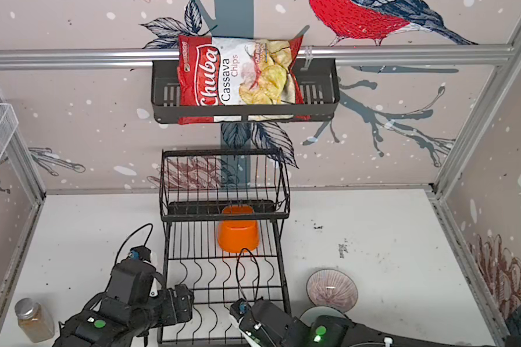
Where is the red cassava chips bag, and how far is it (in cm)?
(221, 80), 88.8 cm
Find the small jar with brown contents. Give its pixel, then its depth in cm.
(32, 318), 87.2 cm
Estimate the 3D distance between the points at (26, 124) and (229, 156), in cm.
53.5
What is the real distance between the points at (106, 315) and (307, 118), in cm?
58.9
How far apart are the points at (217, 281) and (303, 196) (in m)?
0.395
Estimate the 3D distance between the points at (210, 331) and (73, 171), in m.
0.631
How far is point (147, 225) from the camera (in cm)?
65.2
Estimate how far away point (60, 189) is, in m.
1.271
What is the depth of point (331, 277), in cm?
99.1
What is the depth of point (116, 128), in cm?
112.6
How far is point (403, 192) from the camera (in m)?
1.226
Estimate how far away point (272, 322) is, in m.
0.627
